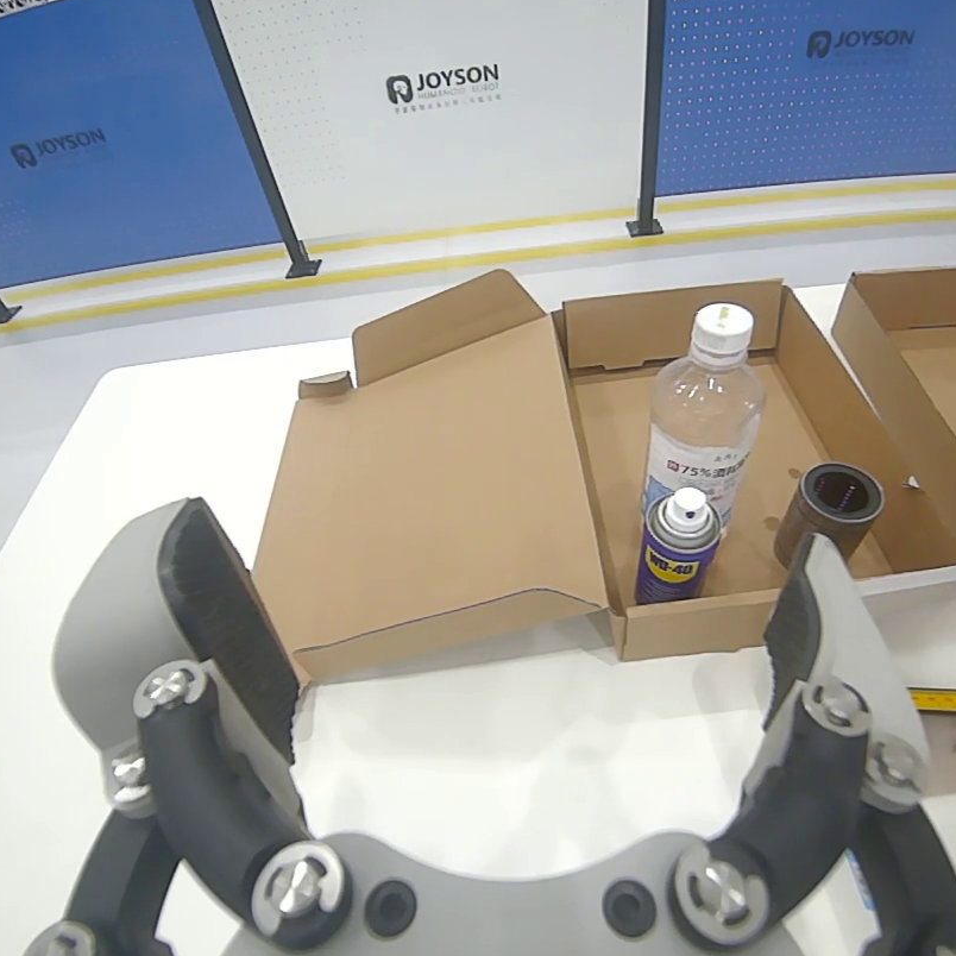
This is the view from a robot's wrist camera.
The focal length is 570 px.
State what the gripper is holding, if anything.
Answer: The gripper is open and isn't holding anything.
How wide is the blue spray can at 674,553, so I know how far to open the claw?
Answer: 1.7 inches
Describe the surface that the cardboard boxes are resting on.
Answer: The cardboard boxes are resting on a white tabletop.
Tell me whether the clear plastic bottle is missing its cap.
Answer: No, the bottle has a white cap on it.
